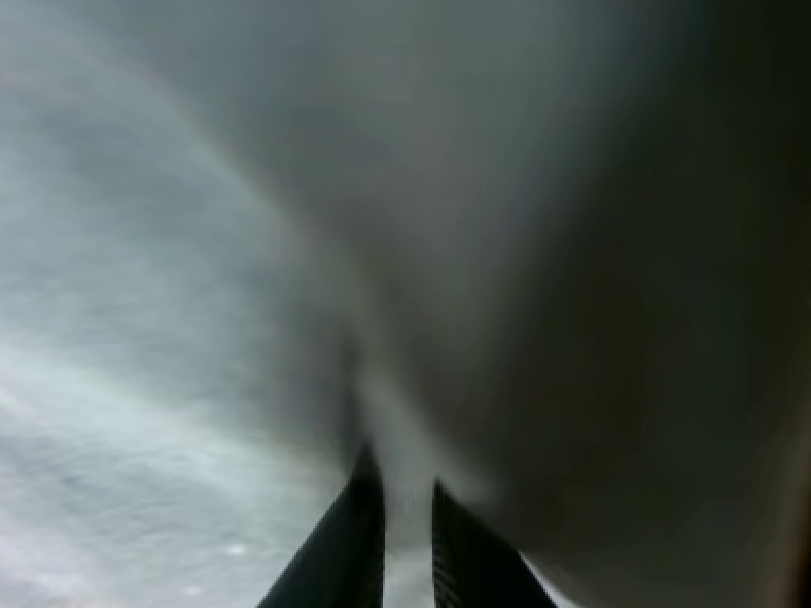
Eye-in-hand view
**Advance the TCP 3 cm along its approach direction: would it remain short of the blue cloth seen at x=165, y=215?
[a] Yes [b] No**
b

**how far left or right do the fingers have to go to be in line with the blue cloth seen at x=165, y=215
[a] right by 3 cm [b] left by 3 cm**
b

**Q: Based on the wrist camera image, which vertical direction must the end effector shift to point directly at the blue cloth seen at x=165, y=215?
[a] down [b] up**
b

